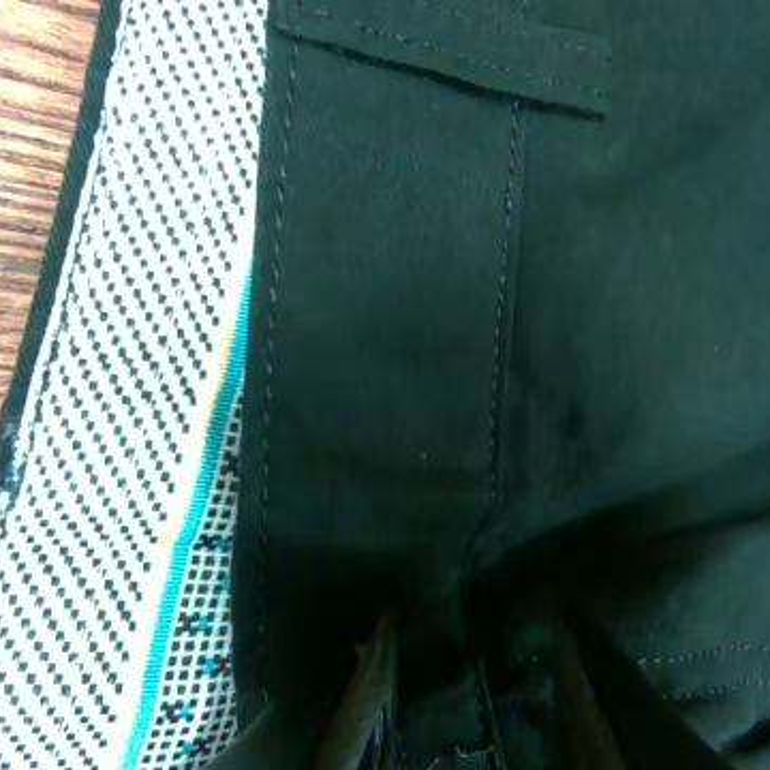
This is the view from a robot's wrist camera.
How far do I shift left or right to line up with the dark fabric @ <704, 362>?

Right: 4.0 cm.

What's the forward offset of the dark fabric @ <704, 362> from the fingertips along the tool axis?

3.8 cm.

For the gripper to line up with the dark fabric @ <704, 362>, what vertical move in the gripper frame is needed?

Up: 2.3 cm.

